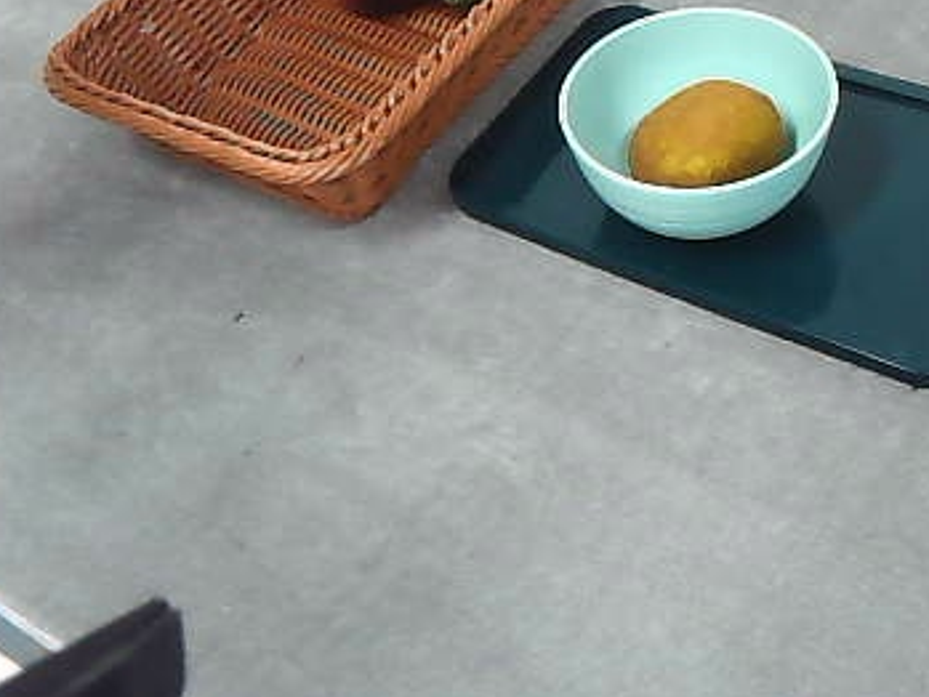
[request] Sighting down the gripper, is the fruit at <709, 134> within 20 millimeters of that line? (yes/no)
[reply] no
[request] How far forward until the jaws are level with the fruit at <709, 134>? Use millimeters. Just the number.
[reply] 413
